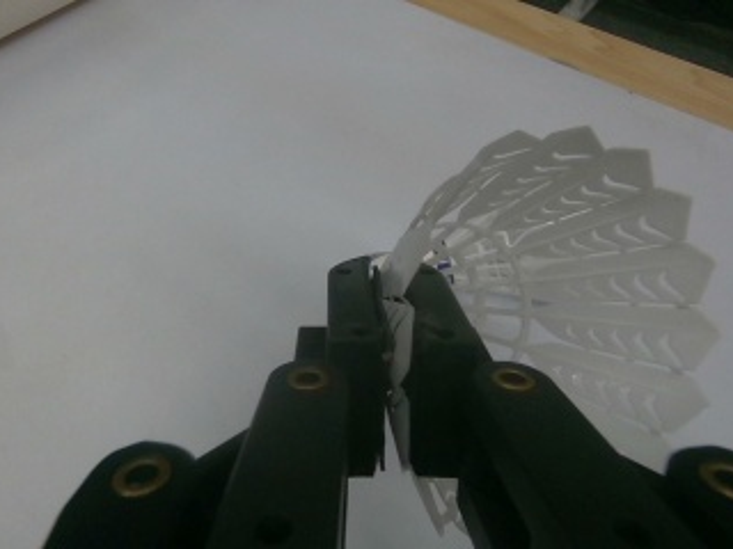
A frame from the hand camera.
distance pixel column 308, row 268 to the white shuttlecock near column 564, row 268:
12.6 centimetres.
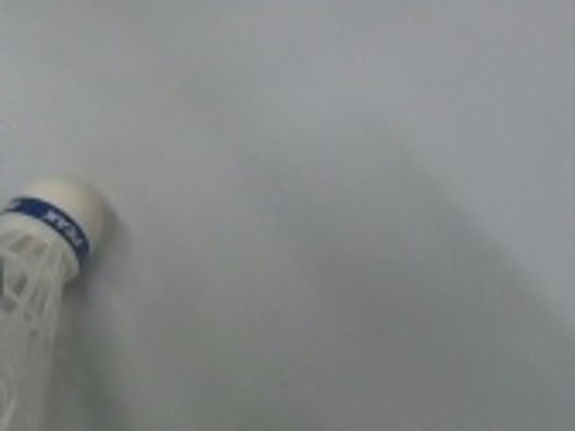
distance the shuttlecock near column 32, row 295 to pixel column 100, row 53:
10.0 centimetres.
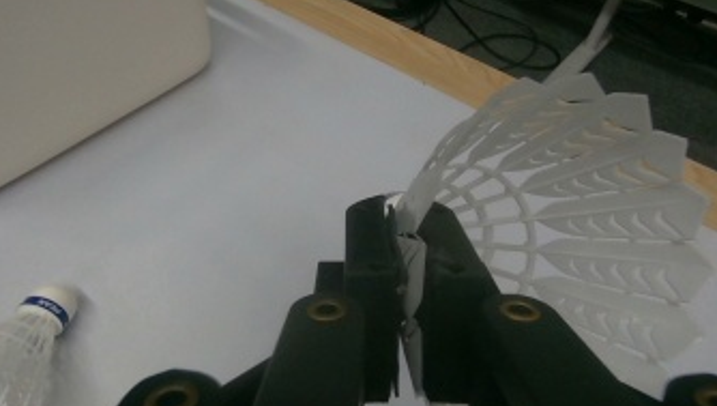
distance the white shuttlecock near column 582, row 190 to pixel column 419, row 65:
35.8 centimetres.
